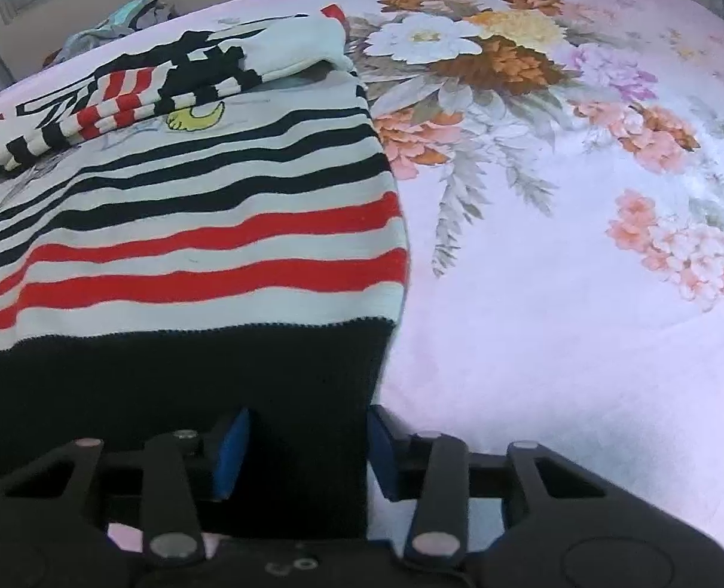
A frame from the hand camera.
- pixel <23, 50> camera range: 139.6 centimeters
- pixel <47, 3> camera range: 130.7 centimeters
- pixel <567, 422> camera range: 14.8 centimeters
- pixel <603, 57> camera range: 35.2 centimeters
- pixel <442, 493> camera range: 7.1 centimeters
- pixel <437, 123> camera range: 28.0 centimeters
